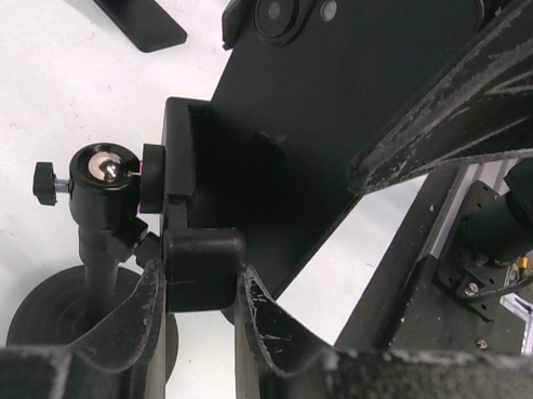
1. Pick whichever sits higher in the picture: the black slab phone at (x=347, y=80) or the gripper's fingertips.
the black slab phone at (x=347, y=80)
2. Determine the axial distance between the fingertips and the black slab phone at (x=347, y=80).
~3.3 cm
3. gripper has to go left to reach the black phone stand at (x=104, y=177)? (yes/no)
yes
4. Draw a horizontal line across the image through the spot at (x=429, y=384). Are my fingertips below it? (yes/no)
no
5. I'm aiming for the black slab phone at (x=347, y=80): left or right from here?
right
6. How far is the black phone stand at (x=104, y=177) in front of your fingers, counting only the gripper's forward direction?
~3.6 cm
